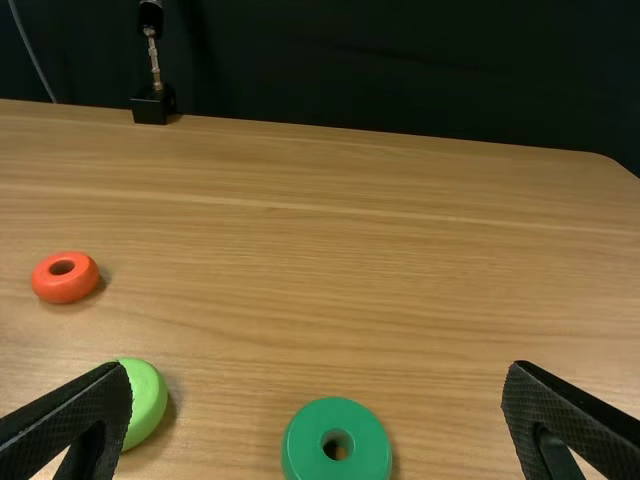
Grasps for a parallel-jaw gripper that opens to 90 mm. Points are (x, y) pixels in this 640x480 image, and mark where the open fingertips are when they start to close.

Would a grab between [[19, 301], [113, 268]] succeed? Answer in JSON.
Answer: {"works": true}

